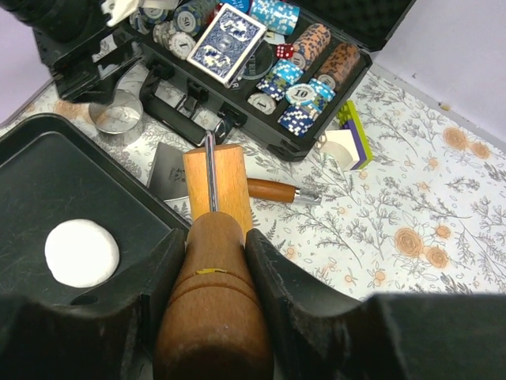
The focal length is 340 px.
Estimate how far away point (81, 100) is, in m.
0.376
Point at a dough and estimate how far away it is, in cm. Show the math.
Location: (81, 252)
Endpoints: (45, 253), (118, 253)
Apparent span = 118 − 45 = 73 px
Physical span ≈ 7.9 cm
Depth = focal length × physical span ÷ apparent span = 340 × 7.9 ÷ 73 = 36.8 cm
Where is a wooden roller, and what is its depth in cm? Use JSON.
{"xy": [212, 346], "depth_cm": 7.3}
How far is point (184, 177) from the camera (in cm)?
44.7
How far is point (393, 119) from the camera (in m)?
0.525
